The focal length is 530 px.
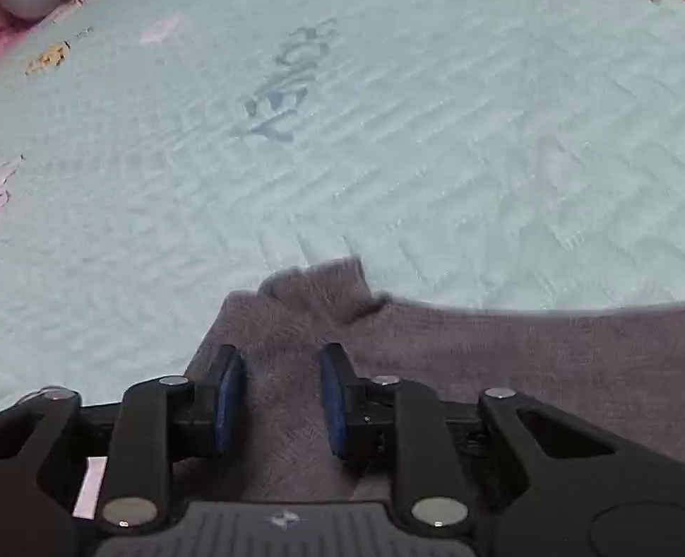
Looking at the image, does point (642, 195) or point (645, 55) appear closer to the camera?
point (642, 195)

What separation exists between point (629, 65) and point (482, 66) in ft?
0.264

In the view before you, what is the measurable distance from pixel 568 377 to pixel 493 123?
13.2cm

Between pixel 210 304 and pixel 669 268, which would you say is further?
pixel 210 304

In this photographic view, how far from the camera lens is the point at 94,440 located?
81 mm

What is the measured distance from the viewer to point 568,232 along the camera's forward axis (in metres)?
0.178

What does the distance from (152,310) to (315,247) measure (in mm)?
83

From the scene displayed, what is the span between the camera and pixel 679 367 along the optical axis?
0.420ft

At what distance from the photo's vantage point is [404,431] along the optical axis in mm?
86

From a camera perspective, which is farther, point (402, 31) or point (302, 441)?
point (402, 31)

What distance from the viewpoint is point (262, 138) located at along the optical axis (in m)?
0.298

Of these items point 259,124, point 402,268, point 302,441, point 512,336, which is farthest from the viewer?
point 259,124

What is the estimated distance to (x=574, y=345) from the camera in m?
0.149

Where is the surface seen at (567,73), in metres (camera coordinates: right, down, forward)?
(0.113, -0.097, 0.230)

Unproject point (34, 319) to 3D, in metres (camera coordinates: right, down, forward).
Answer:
(-0.174, 0.027, 0.264)

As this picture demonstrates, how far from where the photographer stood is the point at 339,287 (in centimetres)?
17.1

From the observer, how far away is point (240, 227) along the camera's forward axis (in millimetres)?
253

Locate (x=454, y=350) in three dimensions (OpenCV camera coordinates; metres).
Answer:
(0.033, 0.021, 0.154)

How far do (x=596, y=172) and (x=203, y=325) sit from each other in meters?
0.173

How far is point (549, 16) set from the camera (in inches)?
10.47

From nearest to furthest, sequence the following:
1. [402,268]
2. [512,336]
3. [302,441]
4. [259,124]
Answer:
1. [302,441]
2. [512,336]
3. [402,268]
4. [259,124]

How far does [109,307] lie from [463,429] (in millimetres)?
210

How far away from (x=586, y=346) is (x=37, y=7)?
1.183 metres
